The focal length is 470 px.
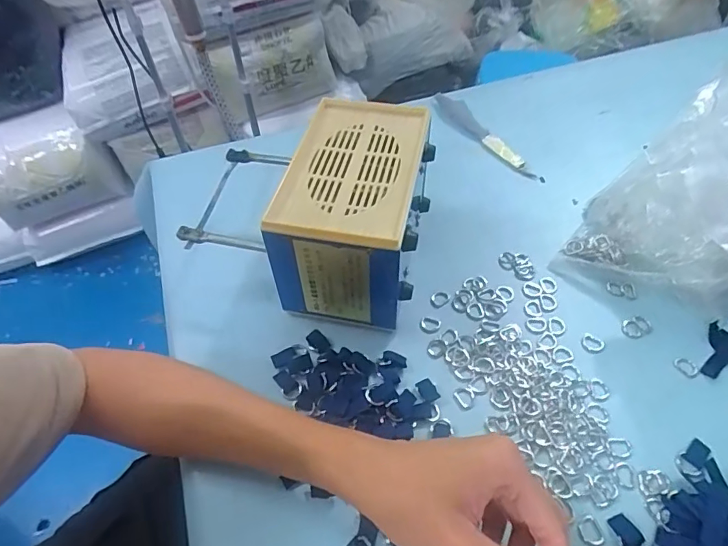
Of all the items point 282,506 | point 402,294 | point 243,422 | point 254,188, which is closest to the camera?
point 243,422

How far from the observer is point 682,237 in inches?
16.51

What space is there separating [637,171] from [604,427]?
25.1cm

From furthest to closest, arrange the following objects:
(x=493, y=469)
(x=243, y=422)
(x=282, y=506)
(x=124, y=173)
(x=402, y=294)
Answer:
(x=124, y=173), (x=402, y=294), (x=282, y=506), (x=243, y=422), (x=493, y=469)

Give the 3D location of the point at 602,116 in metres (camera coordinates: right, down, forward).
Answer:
(0.324, -0.214, 0.640)

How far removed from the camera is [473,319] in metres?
0.445

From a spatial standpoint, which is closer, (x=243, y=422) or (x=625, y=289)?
(x=243, y=422)

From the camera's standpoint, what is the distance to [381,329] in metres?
0.436

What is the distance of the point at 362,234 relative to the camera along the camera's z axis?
346 millimetres

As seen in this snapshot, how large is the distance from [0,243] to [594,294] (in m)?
1.604

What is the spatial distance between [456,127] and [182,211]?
14.69 inches

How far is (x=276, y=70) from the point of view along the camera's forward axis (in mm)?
1234

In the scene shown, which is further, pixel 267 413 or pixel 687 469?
pixel 687 469

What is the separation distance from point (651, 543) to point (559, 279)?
9.22 inches

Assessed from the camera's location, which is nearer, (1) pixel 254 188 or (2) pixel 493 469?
(2) pixel 493 469

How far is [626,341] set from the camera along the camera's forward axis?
1.405ft

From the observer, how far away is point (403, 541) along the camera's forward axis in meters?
0.266

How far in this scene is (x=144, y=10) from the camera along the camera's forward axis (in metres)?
1.133

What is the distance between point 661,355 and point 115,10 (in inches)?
42.25

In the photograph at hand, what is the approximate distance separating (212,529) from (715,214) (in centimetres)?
45.6

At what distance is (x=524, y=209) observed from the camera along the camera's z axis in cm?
54.9

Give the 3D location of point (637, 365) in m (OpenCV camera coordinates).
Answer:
(0.240, 0.082, 0.413)

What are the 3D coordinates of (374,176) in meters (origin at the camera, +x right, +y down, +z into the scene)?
(0.009, -0.082, 0.398)
